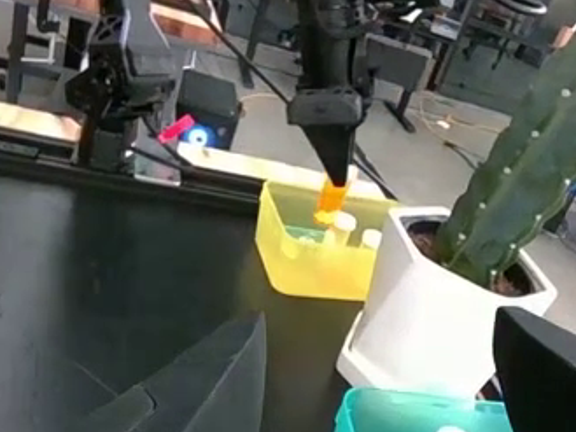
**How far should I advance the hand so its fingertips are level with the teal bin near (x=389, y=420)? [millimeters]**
225

